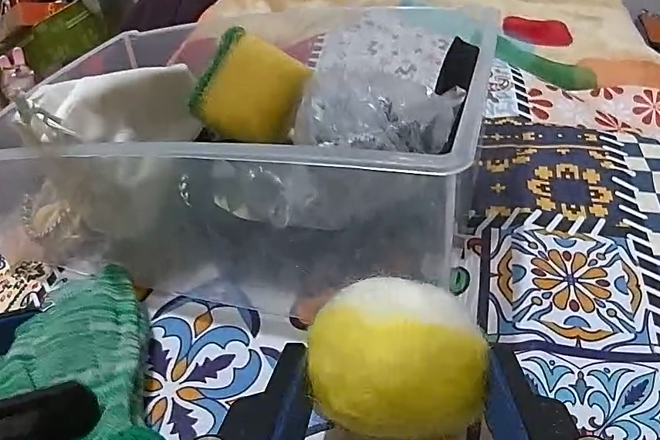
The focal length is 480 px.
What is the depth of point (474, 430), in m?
0.132
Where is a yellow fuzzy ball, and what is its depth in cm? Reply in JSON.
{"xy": [397, 350], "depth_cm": 10.0}
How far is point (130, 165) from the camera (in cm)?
13.4
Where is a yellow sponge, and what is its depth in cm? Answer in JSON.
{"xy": [246, 95], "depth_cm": 14.2}
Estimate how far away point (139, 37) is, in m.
0.271
